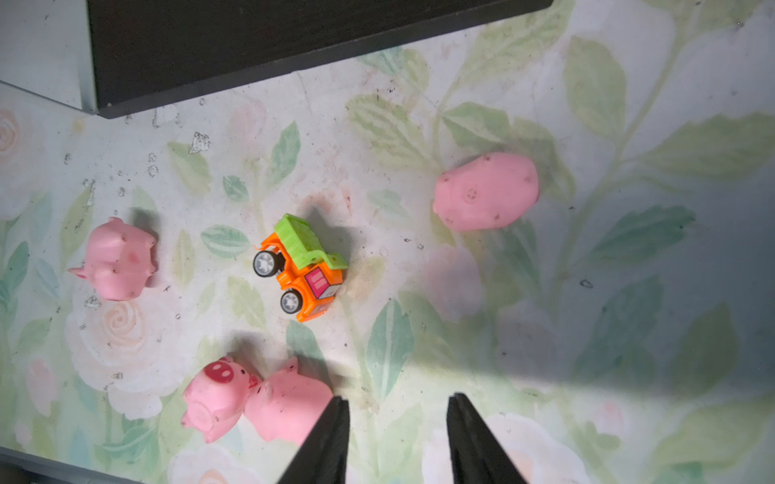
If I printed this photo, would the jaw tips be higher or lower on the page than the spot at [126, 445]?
In the photo, the jaw tips appear higher than the spot at [126, 445].
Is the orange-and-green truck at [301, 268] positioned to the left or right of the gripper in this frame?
Left for the orange-and-green truck at [301, 268].
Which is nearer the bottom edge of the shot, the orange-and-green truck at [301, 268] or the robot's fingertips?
The robot's fingertips are nearer the bottom of the shot than the orange-and-green truck at [301, 268].
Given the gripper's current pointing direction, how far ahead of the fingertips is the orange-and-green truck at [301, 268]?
About 5.7 cm.
